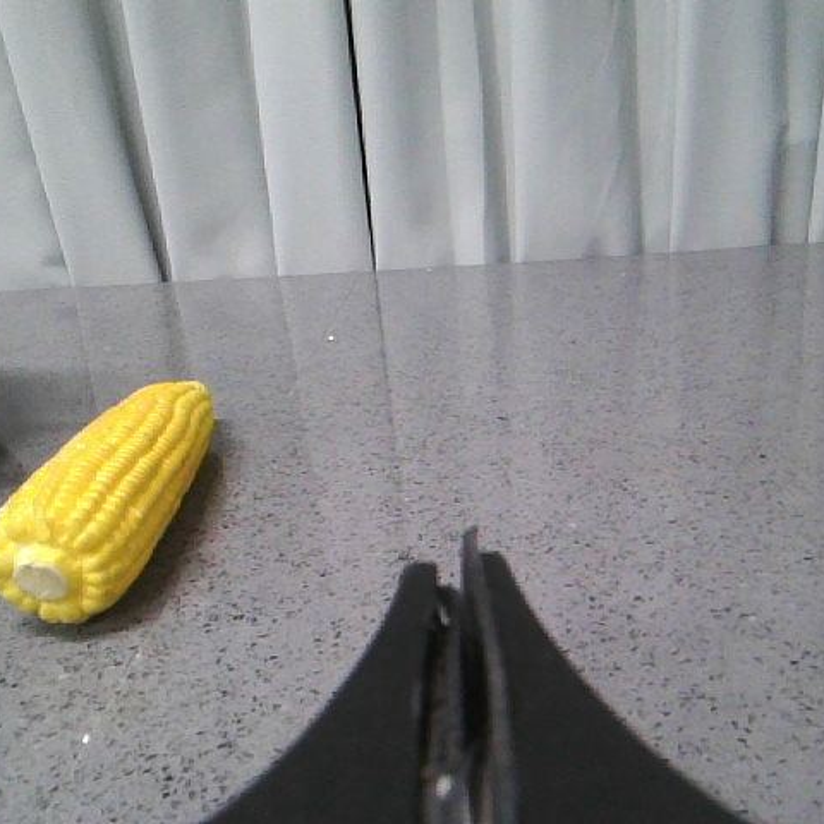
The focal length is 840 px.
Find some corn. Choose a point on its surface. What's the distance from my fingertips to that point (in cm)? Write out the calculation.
Where the fingertips would meet: pixel (462, 624), depth ≈ 11.7 cm
Corn: pixel (78, 531), depth ≈ 27.8 cm
Forward = object depth − fingertip depth = 27.8 − 11.7 = 16.1 cm
Right of the fingertips ≈ -12.1 cm
Down from the fingertips ≈ 1.3 cm
Total distance = √(forward² + right² + down²) = √(16.1² + (-12.1)² + 1.3²) = 20.2 cm
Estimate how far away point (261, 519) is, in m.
0.355
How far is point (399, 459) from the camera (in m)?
0.398
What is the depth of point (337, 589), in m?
0.302
